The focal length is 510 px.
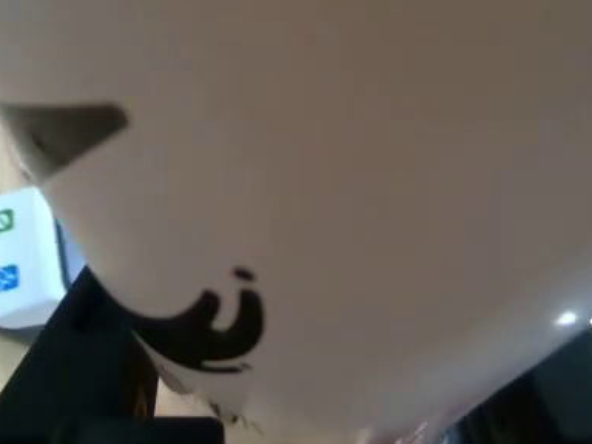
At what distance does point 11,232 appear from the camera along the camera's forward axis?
34.1 centimetres

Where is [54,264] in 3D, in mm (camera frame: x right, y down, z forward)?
(-164, 29, 335)

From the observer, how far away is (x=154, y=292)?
0.200 ft

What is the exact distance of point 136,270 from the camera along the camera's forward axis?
60 mm

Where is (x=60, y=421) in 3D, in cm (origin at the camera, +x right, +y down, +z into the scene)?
(-3.1, 2.6, 6.5)

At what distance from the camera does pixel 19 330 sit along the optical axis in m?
0.36

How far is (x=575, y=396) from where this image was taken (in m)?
0.07

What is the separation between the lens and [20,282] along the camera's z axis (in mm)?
325

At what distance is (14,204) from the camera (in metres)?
0.35

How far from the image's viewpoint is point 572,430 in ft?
0.22

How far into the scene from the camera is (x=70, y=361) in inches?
2.91

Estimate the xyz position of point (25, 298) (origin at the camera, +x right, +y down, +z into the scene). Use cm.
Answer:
(-17.7, 5.0, 32.1)

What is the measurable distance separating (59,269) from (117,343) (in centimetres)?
29.0
